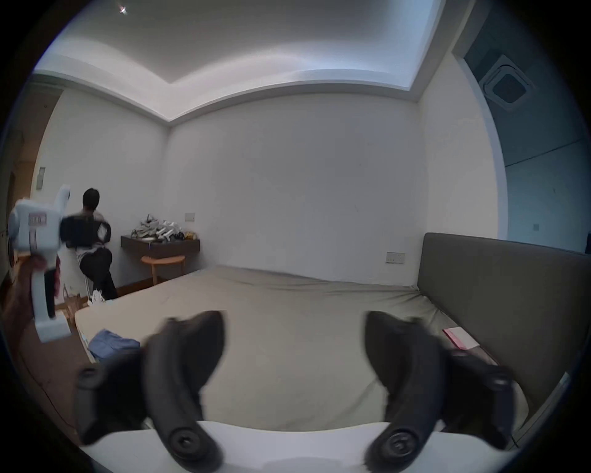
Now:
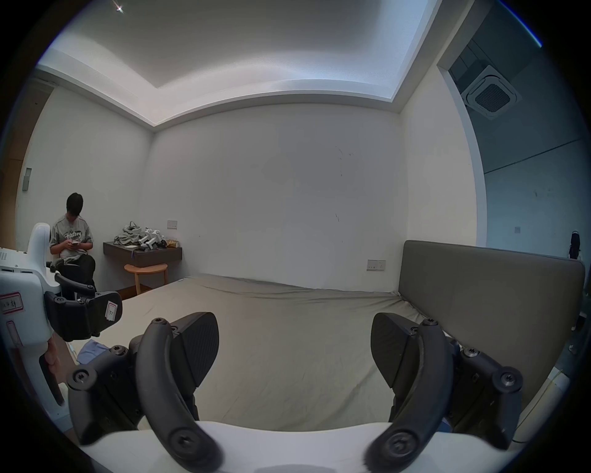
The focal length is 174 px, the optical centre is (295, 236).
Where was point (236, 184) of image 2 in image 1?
[254, 176]
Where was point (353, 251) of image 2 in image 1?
[372, 243]
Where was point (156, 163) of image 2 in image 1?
[173, 158]
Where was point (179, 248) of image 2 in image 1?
[197, 240]
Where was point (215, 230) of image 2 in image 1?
[233, 221]
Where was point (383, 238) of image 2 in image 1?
[402, 230]
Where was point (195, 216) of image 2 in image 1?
[213, 208]
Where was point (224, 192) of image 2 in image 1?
[241, 183]
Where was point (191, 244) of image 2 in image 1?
[209, 235]
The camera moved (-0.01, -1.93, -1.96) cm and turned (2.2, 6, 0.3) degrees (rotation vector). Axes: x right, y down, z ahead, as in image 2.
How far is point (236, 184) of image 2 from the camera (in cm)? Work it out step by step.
Same point in image 1: (254, 176)
Lens distortion: small
Corrected for the turn = (254, 176) rotated by (-2.2, -6, -0.3) degrees = (235, 182)
Parallax in y = 182 - 184 = -2 px, too small to triangulate
Estimated depth ≈ 158.6 cm
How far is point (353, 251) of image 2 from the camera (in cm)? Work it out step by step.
Same point in image 1: (372, 243)
Lens distortion: small
Corrected for the turn = (372, 243) rotated by (-2.2, -6, -0.3) degrees = (351, 249)
Parallax in x = 351 - 353 = -2 px, too small to triangulate
Estimated depth ≈ 147.9 cm
